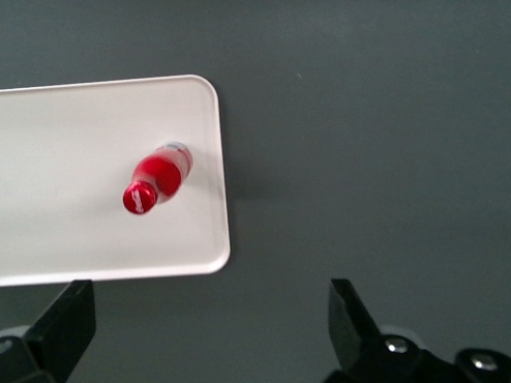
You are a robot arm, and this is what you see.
> Measured only along the gripper's pointing direction, how far away from the fingertips is the bottle at (159,175), in millimeters?
234 mm
> If the gripper were to line up with the bottle at (159,175), would it shift left or right?
left
